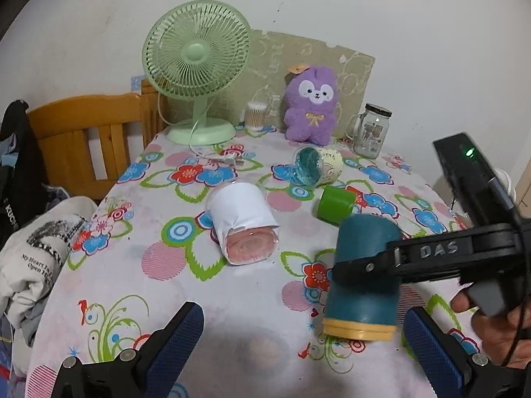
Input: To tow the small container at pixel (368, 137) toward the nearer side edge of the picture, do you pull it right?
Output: Yes
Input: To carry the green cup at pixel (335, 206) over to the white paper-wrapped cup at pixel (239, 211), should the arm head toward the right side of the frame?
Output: No
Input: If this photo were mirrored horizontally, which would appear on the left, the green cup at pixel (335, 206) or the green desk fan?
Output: The green cup
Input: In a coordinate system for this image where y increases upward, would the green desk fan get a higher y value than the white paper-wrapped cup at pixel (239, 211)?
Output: Yes
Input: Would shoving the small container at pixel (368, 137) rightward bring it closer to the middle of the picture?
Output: No
